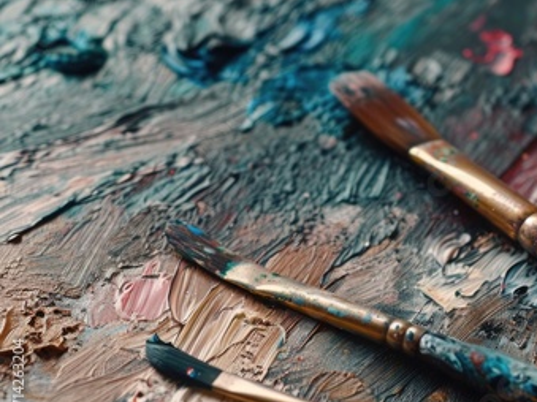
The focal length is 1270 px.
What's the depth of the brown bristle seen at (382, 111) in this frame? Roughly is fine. approx. 10 in
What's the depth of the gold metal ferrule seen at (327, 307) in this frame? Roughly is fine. approx. 9 in
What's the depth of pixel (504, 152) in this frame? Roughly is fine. approx. 10 in
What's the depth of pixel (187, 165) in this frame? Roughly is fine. approx. 10 in
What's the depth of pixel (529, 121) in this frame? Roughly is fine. approx. 11 in
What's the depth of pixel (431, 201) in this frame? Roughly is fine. approx. 10 in
